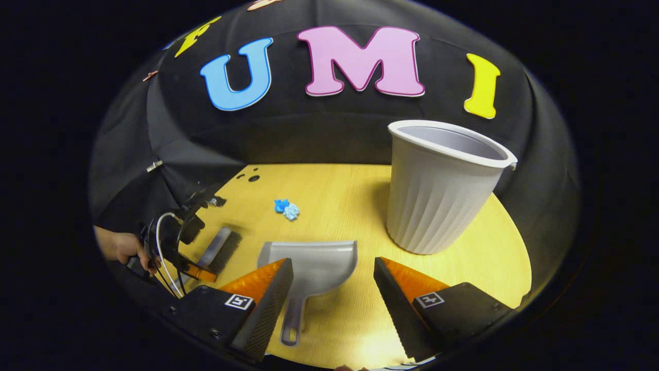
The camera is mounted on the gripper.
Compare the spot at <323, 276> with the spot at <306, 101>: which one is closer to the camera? spot at <323, 276>
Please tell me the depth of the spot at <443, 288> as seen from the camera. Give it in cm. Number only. 6.9
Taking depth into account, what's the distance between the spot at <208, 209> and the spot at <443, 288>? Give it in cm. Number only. 65.4
